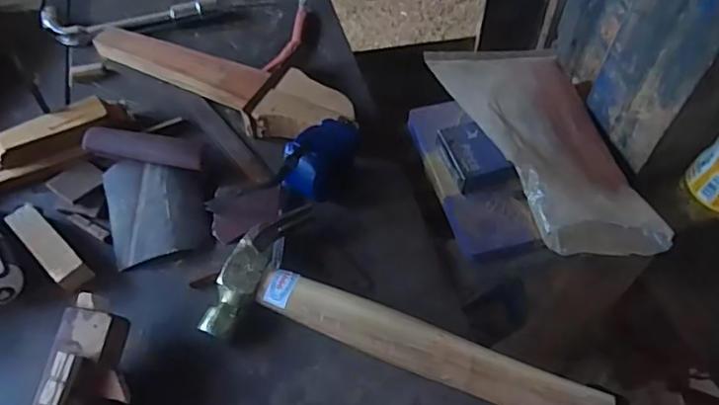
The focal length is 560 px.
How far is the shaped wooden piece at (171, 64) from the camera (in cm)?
57.0
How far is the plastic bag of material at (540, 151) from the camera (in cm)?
48.3
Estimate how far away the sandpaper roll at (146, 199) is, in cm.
47.6
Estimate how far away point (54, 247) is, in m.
0.435
